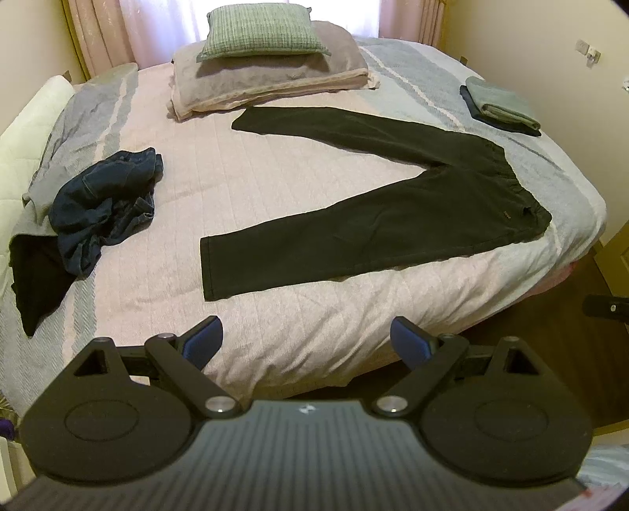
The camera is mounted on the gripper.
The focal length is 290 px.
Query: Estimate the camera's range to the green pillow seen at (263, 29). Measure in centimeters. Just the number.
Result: 72
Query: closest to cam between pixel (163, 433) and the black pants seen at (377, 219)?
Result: pixel (163, 433)
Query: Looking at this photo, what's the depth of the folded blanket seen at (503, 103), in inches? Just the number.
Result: 31
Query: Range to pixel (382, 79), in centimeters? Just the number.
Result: 96
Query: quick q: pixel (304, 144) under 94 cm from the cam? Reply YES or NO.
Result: YES
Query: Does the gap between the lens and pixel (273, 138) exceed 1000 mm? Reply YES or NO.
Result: NO
